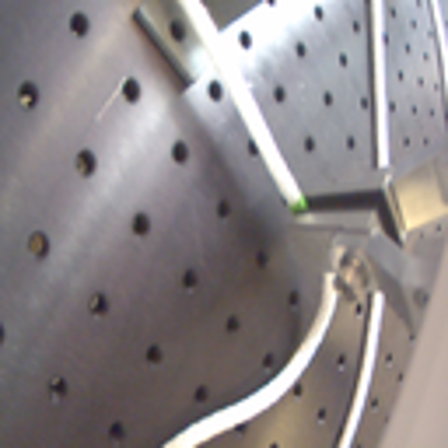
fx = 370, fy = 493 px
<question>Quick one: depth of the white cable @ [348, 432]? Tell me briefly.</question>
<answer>Approximately 0.187 meters.</answer>
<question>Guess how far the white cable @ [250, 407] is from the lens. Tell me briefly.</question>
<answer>It's 0.136 meters away.</answer>
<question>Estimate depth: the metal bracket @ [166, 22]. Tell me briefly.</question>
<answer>About 0.117 meters.</answer>
